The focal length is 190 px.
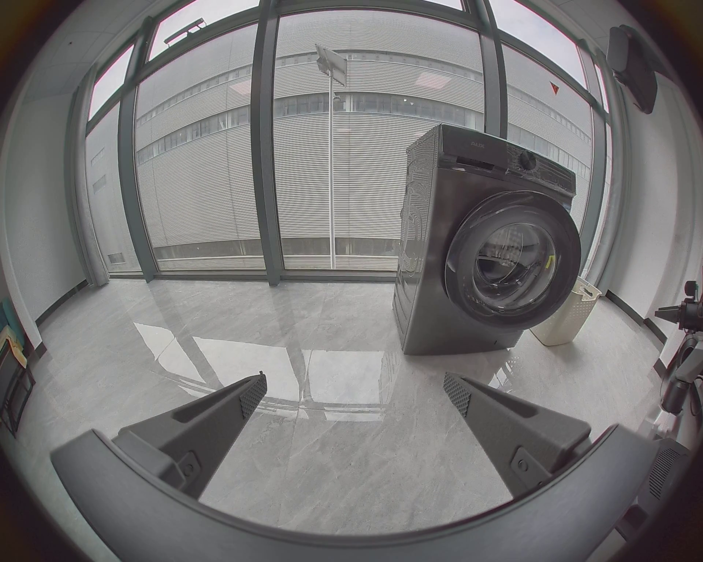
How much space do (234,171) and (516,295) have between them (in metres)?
1.692

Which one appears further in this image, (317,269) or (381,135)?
(317,269)

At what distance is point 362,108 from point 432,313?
1188 millimetres

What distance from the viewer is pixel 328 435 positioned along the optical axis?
0.480 meters

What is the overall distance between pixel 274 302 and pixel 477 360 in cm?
114.3

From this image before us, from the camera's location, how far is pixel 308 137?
0.987m

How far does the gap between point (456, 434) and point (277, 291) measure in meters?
1.221

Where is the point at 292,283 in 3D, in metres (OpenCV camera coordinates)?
(-0.426, 0.024, 1.347)

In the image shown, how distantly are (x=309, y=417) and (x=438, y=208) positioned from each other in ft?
2.487

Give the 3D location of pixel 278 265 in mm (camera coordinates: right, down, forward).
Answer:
(-524, -100, 1314)

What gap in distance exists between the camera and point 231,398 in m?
0.065

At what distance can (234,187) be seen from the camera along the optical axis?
1.097m

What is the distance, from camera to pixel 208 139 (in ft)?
3.005

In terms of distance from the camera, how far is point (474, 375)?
65.1 cm

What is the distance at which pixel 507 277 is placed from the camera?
0.599 meters

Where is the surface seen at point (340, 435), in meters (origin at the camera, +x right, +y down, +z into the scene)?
(-0.032, 0.482, 0.482)

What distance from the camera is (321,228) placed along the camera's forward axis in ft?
4.189

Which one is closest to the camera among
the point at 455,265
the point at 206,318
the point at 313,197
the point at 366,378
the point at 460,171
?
the point at 460,171

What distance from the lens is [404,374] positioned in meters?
0.687

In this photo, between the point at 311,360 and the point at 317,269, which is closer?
the point at 311,360

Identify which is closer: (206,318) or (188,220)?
(206,318)

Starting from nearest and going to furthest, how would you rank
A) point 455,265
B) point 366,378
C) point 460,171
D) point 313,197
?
1. point 460,171
2. point 455,265
3. point 366,378
4. point 313,197

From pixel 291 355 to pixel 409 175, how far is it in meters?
0.906
